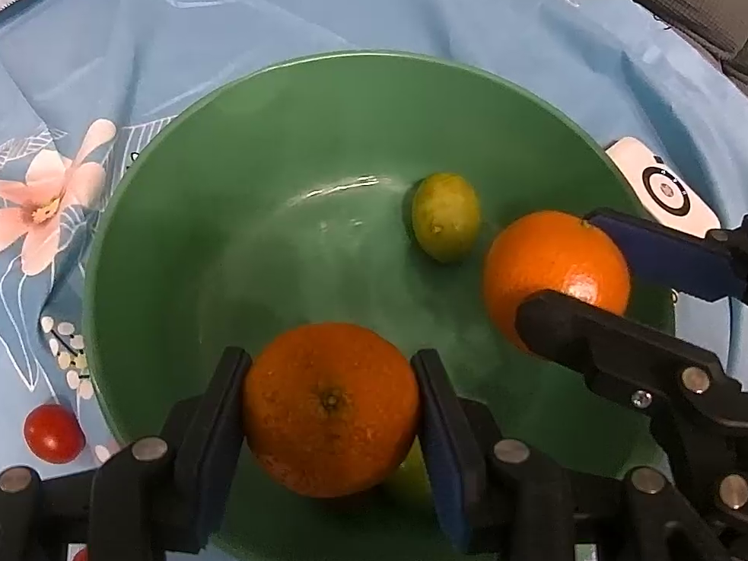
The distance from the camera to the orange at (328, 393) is 9.1cm.
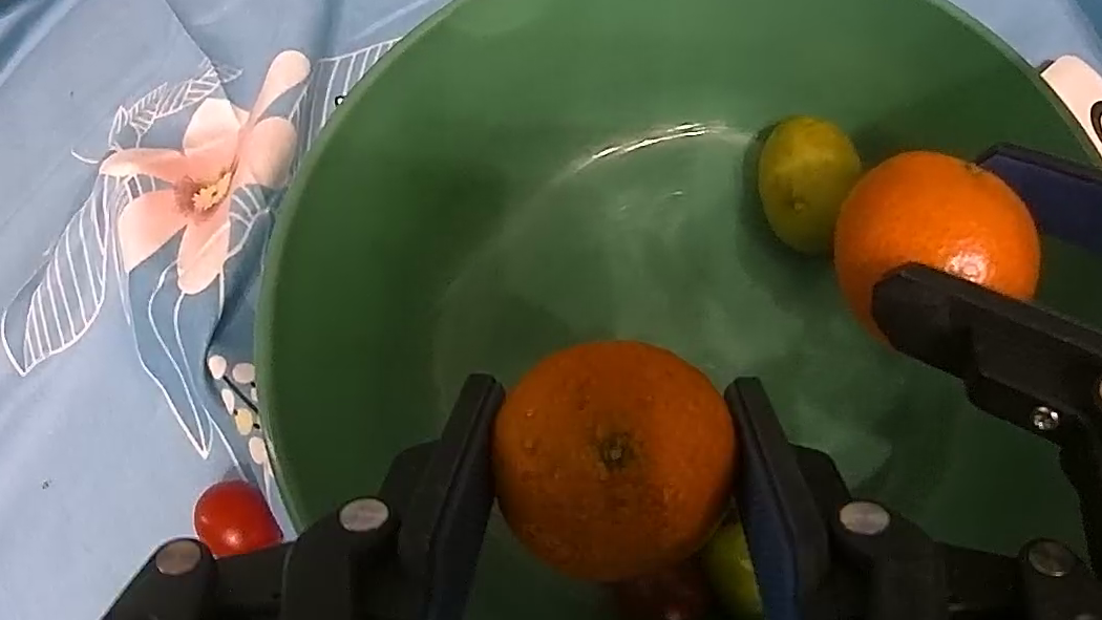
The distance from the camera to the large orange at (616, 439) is 9.1cm.
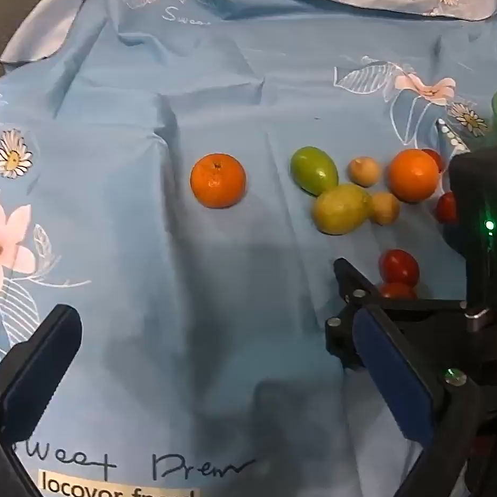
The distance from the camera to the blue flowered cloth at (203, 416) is 15.6cm.
